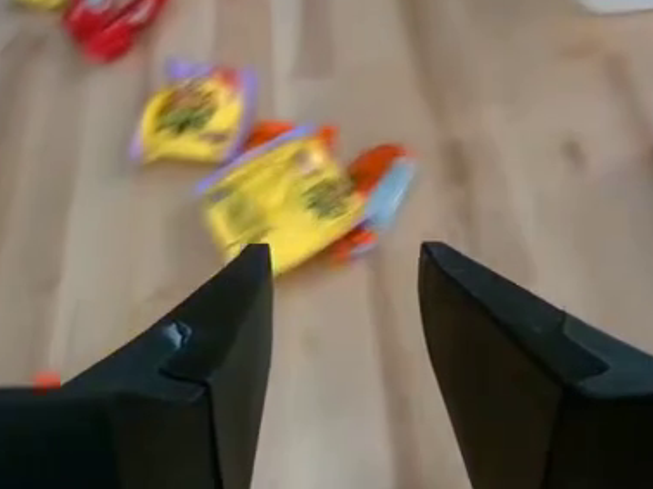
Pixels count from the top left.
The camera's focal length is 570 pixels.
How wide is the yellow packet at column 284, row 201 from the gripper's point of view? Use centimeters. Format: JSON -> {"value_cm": 7.8}
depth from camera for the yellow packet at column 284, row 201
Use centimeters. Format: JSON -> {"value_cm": 30.3}
